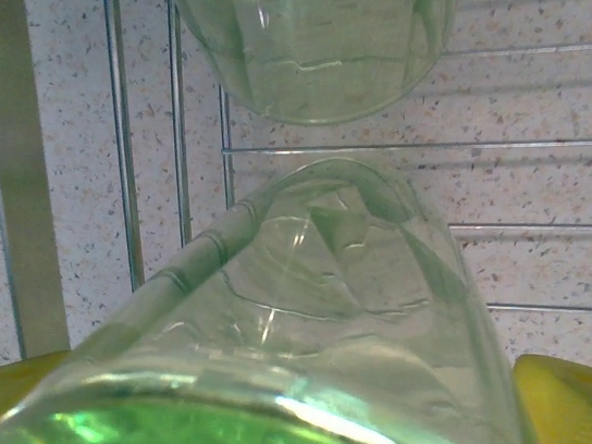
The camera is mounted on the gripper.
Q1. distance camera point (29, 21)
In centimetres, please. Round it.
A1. 19 cm

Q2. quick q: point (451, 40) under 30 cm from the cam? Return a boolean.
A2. true

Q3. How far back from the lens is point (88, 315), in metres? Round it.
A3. 0.22 m

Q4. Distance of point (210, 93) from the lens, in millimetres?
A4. 185 mm

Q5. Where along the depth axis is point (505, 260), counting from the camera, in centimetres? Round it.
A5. 18 cm

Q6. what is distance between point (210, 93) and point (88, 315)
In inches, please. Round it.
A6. 5 in

